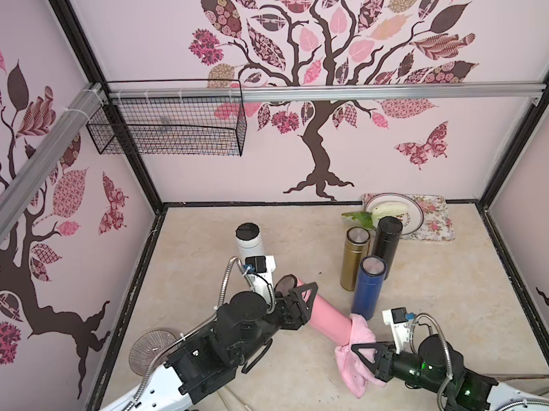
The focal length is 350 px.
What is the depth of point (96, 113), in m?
0.862
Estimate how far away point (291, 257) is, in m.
1.090
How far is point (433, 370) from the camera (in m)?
0.612
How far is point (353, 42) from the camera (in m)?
0.865
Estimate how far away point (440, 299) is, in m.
0.991
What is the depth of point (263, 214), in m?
1.208
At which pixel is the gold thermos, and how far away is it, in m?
(358, 240), 0.859 m
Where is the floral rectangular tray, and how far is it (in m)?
(437, 225), 1.175 m
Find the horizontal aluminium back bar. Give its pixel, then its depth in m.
(114, 90), 0.931 m
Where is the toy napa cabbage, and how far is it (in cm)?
(381, 210), 115.5 cm
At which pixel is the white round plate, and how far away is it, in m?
(398, 205), 1.168 m
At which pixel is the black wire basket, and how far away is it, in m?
(117, 126), 0.980 m
